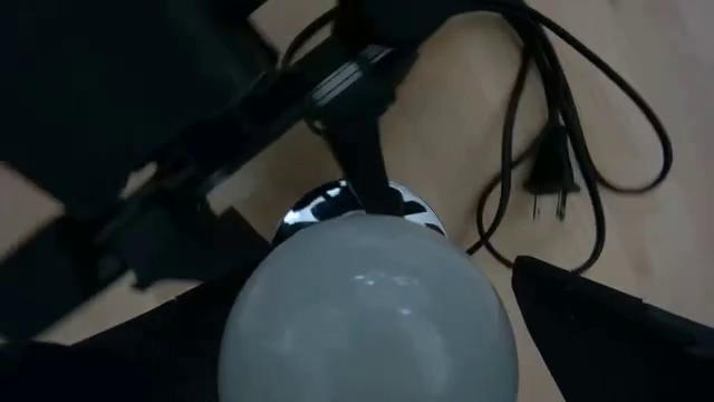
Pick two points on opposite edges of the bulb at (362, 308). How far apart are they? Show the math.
Real span ~ 5.7 cm
Endpoints: (233, 308), (503, 308)
Span in the image = 503 - 233 = 270 px
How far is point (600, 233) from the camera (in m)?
0.198
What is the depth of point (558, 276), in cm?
8.7
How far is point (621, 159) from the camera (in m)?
0.201
